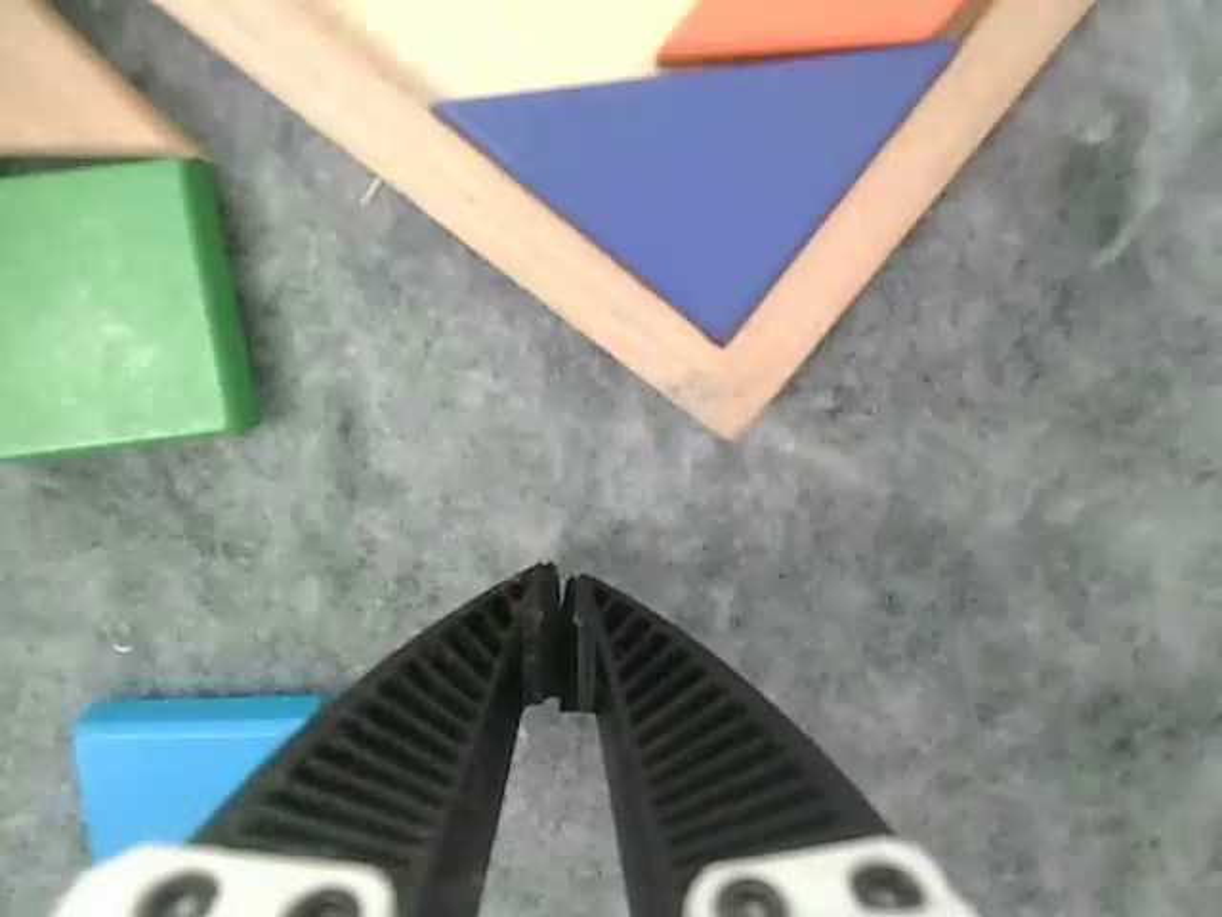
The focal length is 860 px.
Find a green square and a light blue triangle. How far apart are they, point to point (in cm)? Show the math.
Green square: at (117, 318), depth ≈ 11.6 cm
Light blue triangle: at (184, 763), depth ≈ 12.8 cm
Difference across the image ≈ 6.4 cm
Depth difference = 12.8 − 11.6 = 1.2 cm
Distance = √(difference across the image² + depth difference²) = √(6.4² + 1.2²) = 6.5 cm
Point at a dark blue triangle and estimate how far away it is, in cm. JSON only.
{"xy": [743, 170], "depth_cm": 11.7}
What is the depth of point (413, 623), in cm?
13.5
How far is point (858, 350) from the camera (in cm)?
12.9
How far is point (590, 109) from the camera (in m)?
0.12
